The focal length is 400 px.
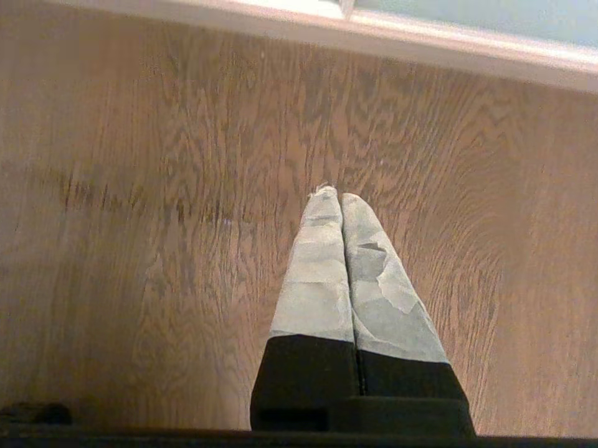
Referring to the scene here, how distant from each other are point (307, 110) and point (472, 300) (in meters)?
0.384

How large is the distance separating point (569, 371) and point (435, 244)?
29.1 centimetres

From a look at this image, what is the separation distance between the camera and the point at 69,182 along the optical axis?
0.594 meters

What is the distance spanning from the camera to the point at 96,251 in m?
0.594

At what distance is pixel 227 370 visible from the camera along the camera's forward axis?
598 millimetres

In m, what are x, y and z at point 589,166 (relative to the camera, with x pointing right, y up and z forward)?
(0.453, 0.090, 0.619)

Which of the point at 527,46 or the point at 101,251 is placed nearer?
the point at 527,46

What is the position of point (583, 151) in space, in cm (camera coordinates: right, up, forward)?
(44.4, 11.3, 61.9)

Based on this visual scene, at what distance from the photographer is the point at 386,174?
0.608m

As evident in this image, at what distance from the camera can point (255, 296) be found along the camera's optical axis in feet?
1.969

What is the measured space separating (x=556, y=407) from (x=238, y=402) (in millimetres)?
491

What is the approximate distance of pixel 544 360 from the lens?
0.615 m

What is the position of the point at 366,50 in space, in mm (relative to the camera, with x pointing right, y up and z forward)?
(101, 260, 600)

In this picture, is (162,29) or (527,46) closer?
(527,46)

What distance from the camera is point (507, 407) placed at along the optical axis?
61.2 cm

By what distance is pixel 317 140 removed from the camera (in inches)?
23.83

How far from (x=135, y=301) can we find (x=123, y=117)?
0.903 ft

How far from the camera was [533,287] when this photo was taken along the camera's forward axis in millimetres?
615

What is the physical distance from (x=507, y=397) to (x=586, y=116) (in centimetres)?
45.5

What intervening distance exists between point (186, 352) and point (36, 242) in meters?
0.276
